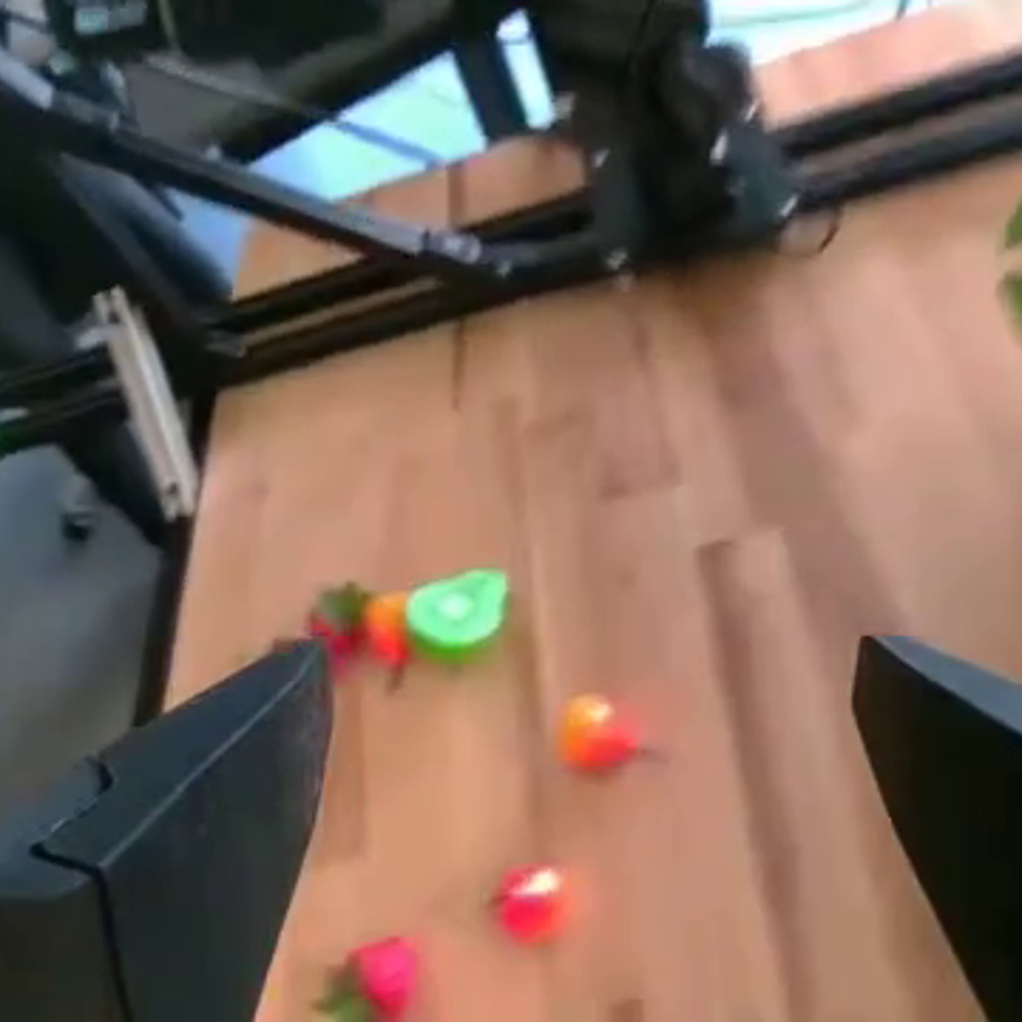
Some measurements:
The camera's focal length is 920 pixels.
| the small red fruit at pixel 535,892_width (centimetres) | 3 |
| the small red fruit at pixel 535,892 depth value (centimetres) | 39 |
